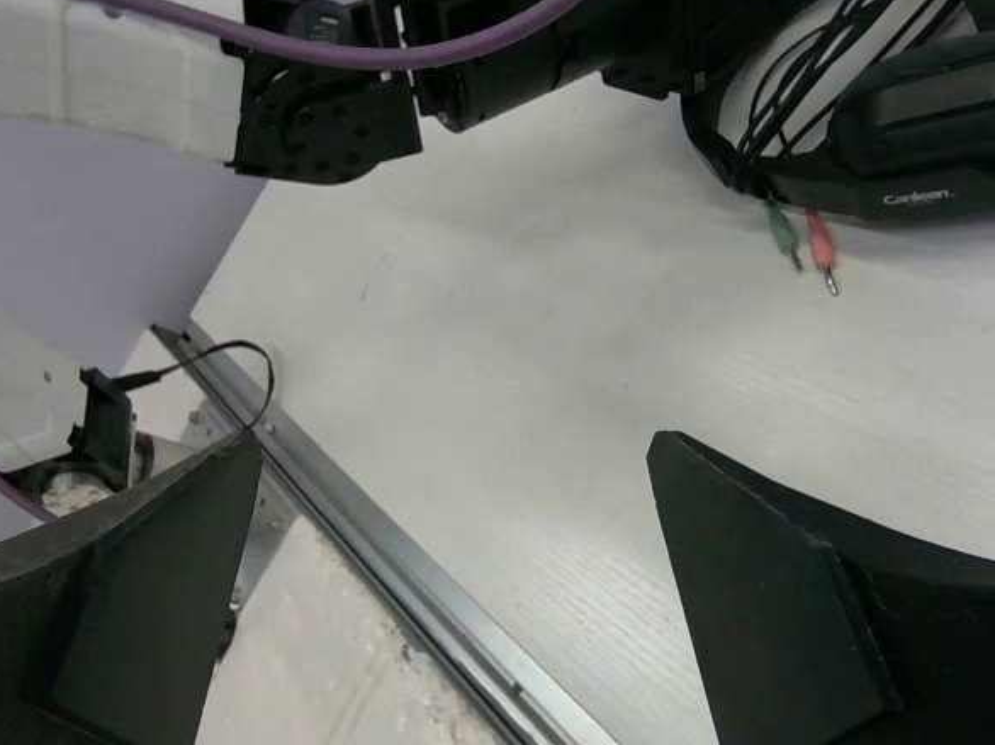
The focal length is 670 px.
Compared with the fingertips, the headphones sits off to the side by 16.9 cm to the right.
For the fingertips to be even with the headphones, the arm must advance 13.4 cm.
